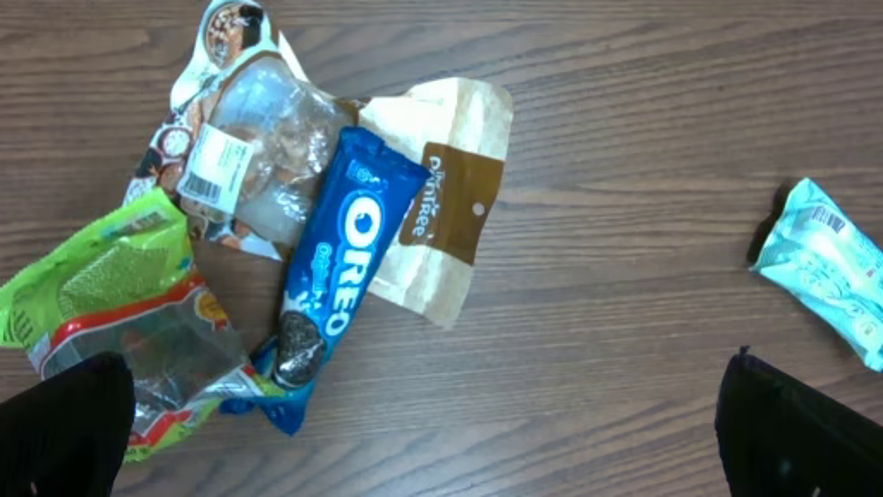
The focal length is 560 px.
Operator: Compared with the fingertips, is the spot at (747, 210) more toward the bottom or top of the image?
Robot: top
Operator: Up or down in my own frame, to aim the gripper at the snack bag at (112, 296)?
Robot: down
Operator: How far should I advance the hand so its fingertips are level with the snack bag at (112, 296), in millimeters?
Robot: approx. 180 millimeters
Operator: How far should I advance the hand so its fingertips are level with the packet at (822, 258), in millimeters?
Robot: approx. 267 millimeters
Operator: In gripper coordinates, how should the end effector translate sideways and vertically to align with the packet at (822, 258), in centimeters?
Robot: right by 29.2 centimeters and down by 14.9 centimeters
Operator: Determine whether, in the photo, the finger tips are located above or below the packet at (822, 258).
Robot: below
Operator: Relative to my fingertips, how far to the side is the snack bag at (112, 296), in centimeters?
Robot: left by 17.0 centimeters
